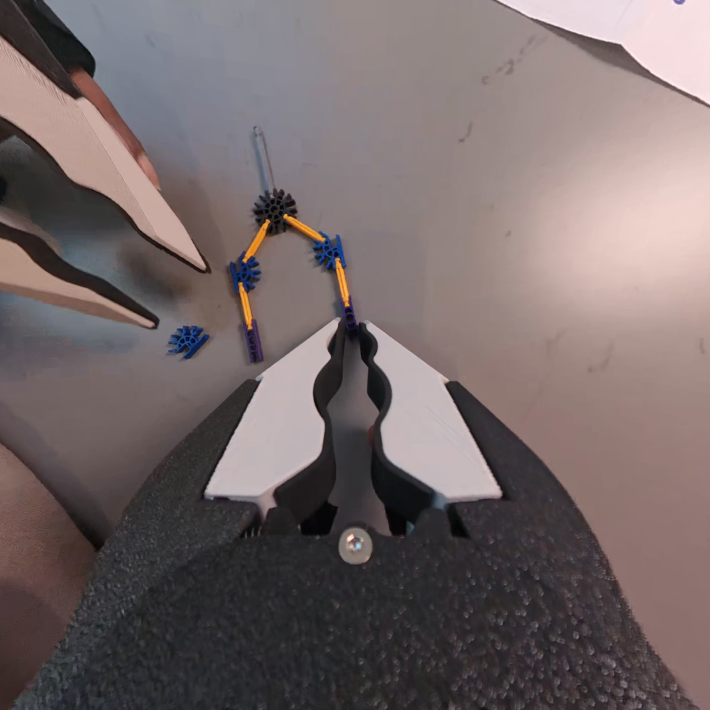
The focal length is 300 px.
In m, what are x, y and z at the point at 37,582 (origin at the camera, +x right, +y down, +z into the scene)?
(-0.148, 0.106, 0.139)

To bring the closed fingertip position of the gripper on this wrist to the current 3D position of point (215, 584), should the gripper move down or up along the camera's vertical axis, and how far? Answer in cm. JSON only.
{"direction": "down", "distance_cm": 5.1}

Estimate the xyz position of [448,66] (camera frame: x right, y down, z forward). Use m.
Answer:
(0.048, -0.148, 0.153)

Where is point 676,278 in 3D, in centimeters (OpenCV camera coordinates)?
(15.4, -3.6, 14.2)

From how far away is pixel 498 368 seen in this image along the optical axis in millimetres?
149

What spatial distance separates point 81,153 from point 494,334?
181 millimetres

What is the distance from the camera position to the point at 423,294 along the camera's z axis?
0.153 metres

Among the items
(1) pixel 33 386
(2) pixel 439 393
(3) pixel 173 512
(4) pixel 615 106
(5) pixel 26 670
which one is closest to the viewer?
(3) pixel 173 512

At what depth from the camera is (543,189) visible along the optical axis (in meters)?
0.148

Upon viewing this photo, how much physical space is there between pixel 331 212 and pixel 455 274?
0.072 meters

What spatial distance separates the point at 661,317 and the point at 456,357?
98 millimetres

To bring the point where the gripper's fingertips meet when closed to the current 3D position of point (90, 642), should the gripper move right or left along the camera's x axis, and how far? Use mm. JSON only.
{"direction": "left", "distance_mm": 39}

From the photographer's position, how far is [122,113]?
0.167 meters

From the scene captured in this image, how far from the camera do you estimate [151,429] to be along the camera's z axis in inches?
6.47

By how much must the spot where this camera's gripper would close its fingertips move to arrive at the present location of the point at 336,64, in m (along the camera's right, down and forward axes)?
(-0.010, -0.139, 0.005)

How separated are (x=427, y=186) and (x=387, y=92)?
0.054m

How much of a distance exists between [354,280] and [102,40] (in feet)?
0.656

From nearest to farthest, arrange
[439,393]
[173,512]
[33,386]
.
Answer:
[173,512]
[439,393]
[33,386]

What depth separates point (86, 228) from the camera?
169 mm

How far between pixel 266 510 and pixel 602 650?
5.7 cm

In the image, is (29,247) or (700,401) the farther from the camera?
(700,401)

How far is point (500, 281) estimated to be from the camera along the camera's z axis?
150 mm

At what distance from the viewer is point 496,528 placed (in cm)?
5.8

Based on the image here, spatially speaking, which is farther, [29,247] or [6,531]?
[6,531]

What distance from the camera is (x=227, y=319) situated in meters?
0.162

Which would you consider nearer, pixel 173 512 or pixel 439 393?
pixel 173 512

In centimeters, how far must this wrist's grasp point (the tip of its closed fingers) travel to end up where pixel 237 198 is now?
9.6
